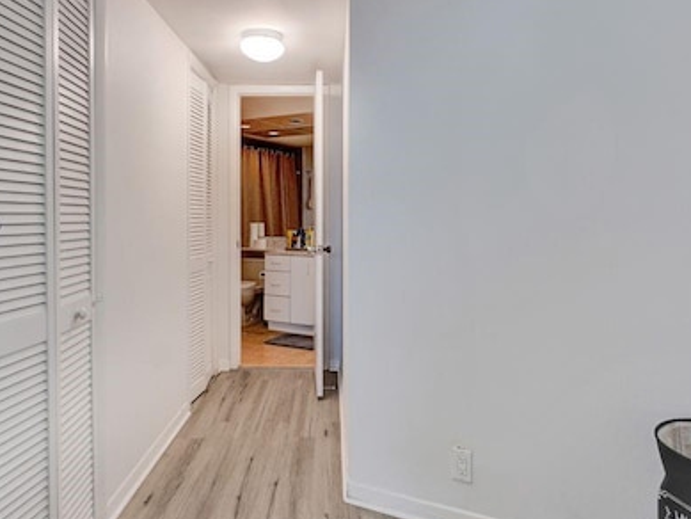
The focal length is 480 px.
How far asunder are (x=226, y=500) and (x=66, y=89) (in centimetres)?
174

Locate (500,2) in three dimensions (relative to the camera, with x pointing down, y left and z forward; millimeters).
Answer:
(-946, -569, 1715)

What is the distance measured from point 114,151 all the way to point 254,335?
3.36 meters

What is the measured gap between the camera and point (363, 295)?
207cm

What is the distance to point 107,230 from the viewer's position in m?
1.88

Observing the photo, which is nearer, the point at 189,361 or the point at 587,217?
the point at 587,217

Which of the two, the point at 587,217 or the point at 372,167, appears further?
the point at 372,167

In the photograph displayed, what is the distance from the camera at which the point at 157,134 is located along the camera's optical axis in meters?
2.41

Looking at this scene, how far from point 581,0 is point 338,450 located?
2.29 metres

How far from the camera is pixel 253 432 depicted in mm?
2801

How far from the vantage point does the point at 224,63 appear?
10.5ft

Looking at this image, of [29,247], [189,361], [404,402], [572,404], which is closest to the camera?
[29,247]

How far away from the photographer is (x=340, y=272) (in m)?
3.86

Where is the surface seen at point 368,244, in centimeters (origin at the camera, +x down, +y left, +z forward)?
(-7, -10, 204)

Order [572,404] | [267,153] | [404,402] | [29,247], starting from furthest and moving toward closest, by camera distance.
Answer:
[267,153], [404,402], [572,404], [29,247]

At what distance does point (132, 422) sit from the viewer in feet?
7.18

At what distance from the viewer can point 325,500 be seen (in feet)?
7.07

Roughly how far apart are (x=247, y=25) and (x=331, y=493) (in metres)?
2.35

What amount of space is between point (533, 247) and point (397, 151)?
0.64 m

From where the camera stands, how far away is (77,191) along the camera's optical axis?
5.57 ft

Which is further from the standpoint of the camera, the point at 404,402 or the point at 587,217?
the point at 404,402

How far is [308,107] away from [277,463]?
10.2ft

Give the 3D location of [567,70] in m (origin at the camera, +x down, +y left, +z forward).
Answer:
(-0.66, -0.77, 1.62)
